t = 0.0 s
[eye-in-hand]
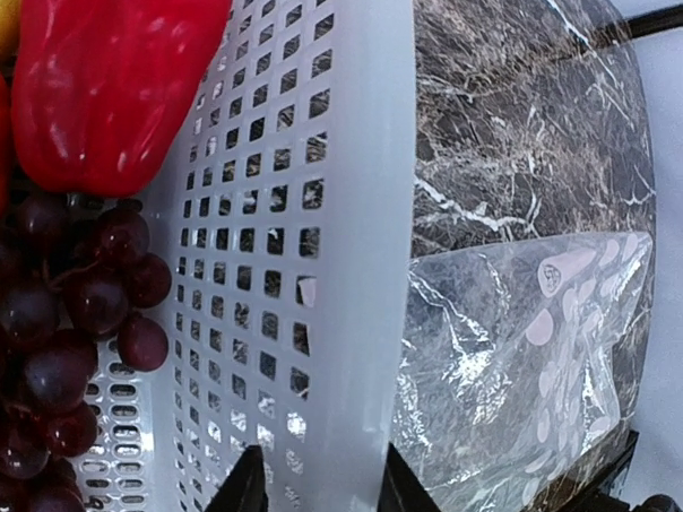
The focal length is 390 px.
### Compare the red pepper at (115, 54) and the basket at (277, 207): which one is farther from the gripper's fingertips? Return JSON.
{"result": "red pepper"}

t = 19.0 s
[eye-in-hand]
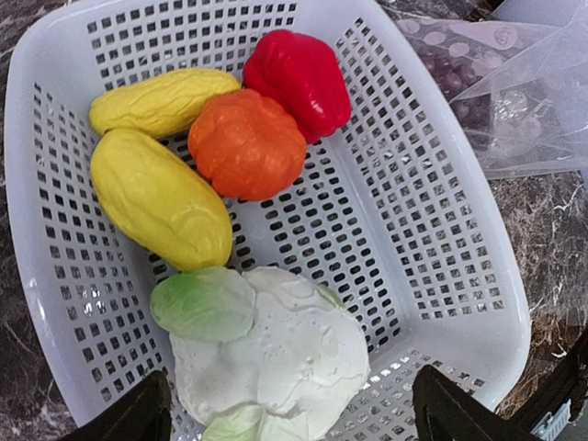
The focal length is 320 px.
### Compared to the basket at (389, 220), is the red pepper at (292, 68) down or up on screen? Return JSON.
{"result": "up"}

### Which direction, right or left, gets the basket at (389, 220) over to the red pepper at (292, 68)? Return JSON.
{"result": "left"}

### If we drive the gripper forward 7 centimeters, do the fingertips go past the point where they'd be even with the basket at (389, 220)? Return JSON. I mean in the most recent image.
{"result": false}

